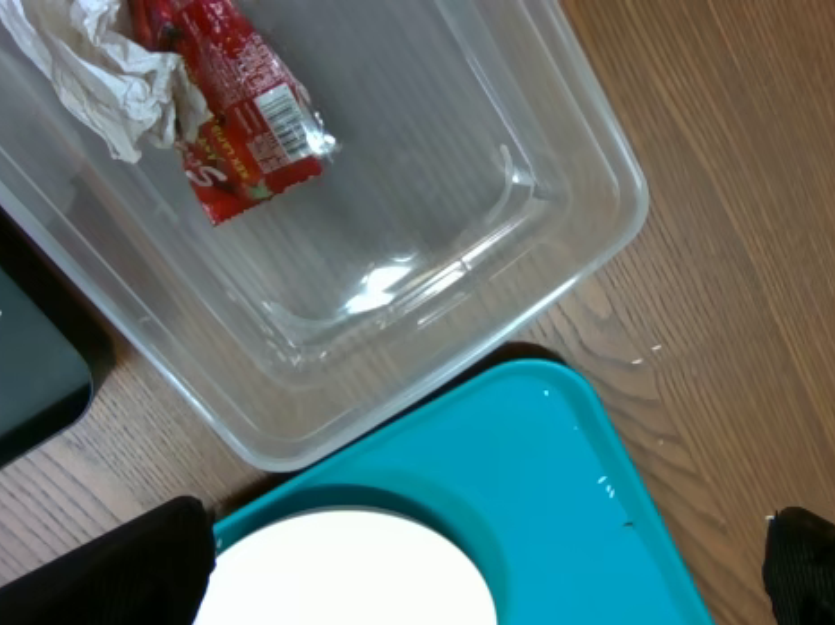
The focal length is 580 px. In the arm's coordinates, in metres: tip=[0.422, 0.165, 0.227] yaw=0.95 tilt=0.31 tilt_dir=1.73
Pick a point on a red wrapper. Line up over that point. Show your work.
Red wrapper: pixel (257, 153)
Spot straight below the gripper: (396, 285)
Offset right in the image ~ -0.062 m
Offset up in the image ~ 0.066 m
Image right, in the arm's axes = (cos(yaw), sin(yaw)) = (cos(0.95), sin(0.95)) = (0.582, 0.813)
Image up, in the arm's axes = (-sin(yaw), cos(yaw)) = (-0.813, 0.582)
Move = offset right * image right + offset up * image up = -0.062 * (0.582, 0.813) + 0.066 * (-0.813, 0.582) = (-0.090, -0.012) m
New position = tip + move = (0.422, 0.165) + (-0.090, -0.012) = (0.332, 0.153) m
Length of the move = sqrt((-0.090)**2 + (-0.012)**2) = 0.091 m
Lined up before the move (within 0.02 m)? 0.091 >= 0.02, so no
